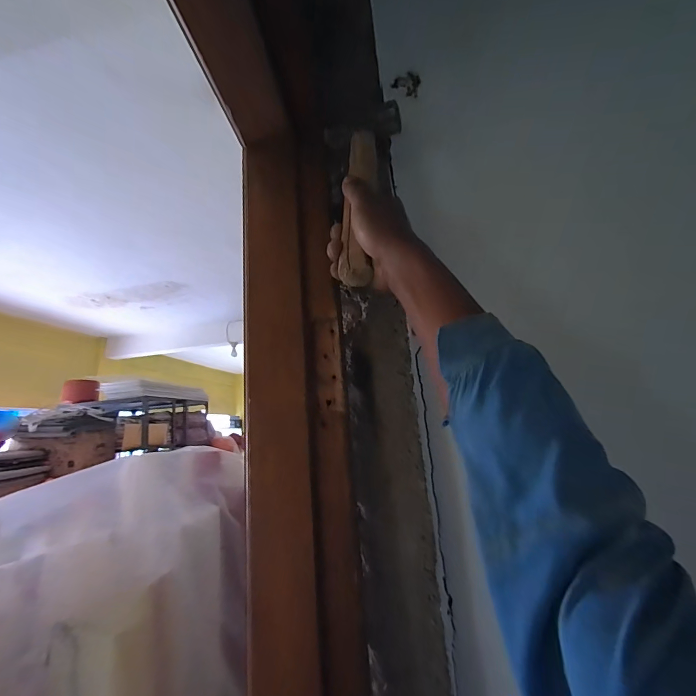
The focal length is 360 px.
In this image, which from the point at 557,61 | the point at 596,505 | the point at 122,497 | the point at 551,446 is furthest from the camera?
the point at 122,497

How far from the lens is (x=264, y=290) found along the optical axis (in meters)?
0.406

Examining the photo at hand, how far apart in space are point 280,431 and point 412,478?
15.2 centimetres

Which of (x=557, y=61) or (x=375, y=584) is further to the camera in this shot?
(x=557, y=61)

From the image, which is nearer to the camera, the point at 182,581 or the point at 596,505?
the point at 596,505

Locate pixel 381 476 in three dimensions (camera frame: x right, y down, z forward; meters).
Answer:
(0.037, 0.143, 0.403)

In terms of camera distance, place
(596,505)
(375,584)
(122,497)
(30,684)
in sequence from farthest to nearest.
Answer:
(122,497) > (30,684) > (375,584) > (596,505)

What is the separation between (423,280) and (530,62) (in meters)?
0.443

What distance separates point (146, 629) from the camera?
1368 mm

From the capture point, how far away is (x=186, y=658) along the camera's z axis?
1432 mm

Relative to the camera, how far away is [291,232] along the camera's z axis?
1.418ft

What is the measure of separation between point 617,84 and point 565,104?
2.32 inches

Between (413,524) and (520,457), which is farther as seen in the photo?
(413,524)

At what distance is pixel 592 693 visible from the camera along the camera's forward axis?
162 mm

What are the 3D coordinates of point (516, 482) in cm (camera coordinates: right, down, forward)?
(10.7, 8.5, 23.0)

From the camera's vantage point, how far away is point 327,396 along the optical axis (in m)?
0.389

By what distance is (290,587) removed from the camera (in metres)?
0.331

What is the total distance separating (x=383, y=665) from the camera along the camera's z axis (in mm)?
369

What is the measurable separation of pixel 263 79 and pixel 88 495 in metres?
2.277

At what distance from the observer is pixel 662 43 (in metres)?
0.463

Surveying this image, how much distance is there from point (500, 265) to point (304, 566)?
0.452 meters

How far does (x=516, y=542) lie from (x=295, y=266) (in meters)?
0.332

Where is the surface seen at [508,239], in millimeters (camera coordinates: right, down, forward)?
(230, -156, 521)
